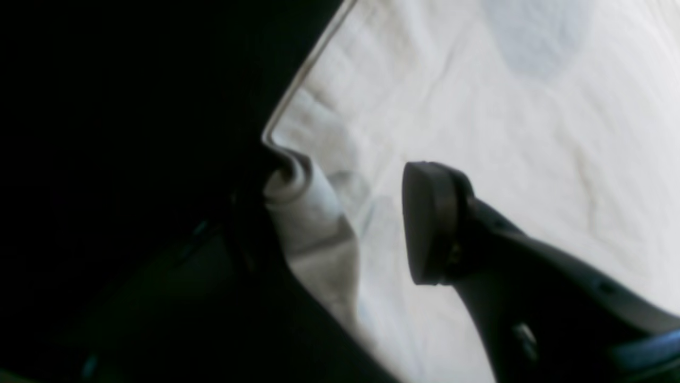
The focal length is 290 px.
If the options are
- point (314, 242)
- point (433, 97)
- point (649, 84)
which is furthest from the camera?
point (649, 84)

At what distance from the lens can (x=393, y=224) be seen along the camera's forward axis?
145 millimetres

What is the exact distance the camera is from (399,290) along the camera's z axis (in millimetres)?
142

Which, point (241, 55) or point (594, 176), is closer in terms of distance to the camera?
point (241, 55)

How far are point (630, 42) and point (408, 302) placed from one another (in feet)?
0.949

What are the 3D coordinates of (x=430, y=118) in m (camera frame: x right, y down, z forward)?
(0.046, -0.041, 0.157)

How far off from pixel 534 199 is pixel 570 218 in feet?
0.114

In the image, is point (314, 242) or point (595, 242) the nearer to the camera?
point (314, 242)

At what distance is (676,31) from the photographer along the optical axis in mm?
267

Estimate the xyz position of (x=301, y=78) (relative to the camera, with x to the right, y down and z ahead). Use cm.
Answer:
(-2.1, -5.4, 13.5)

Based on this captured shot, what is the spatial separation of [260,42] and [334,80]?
37 mm

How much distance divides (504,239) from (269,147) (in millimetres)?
97

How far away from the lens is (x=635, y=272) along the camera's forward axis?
0.211m

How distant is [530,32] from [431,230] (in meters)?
0.189

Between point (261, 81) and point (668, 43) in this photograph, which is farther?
point (668, 43)

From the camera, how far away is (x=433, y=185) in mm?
86

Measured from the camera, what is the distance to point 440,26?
16.6 cm

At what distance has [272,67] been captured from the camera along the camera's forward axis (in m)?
0.131

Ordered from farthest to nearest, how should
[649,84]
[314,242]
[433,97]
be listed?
[649,84] → [433,97] → [314,242]

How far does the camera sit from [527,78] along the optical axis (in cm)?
18.7

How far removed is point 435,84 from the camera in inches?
6.32

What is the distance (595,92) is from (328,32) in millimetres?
206

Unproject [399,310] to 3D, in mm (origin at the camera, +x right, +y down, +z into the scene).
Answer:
(26, 57, 141)
